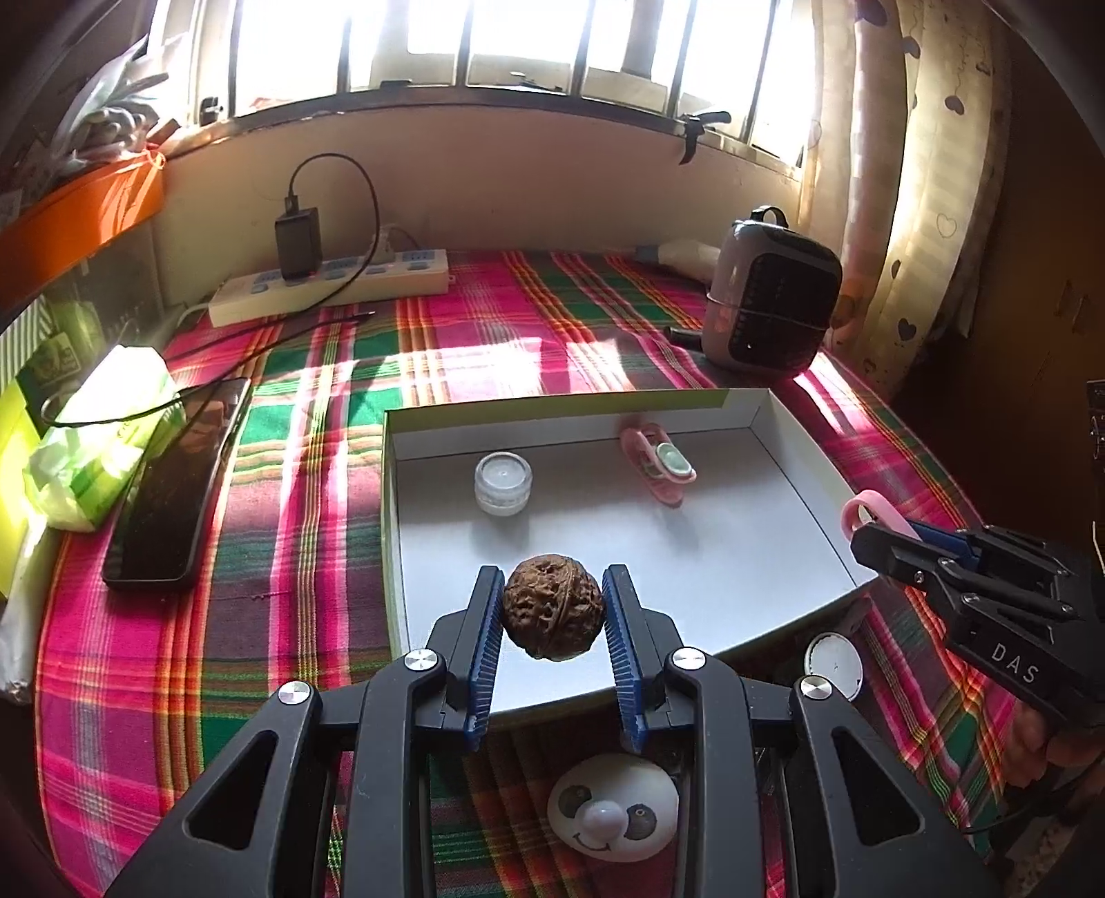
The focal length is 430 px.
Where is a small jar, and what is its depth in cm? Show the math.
Location: (504, 478)
Endpoints: (503, 452), (503, 516)
Apparent size = 516 - 452 = 64 px
True size ≈ 3.1 cm
Depth = focal length · true size / apparent size = 430 · 3.1 / 64 = 20.8 cm
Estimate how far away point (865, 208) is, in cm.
32.8
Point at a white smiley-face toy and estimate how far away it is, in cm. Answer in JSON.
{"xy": [615, 805], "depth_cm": 10.2}
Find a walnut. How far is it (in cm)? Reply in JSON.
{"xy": [554, 609], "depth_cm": 10.3}
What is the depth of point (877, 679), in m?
0.156
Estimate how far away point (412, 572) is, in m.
0.174
